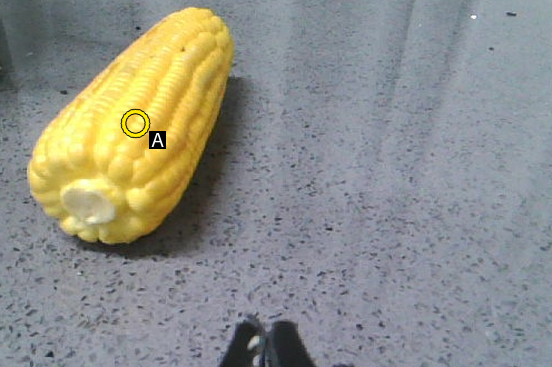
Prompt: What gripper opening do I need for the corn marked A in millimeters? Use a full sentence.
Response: From the image, the width of the corn marked A is estimated at 50 mm.

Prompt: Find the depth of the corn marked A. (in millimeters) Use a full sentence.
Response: In camera coordinates, the corn marked A has a depth of 180 mm.

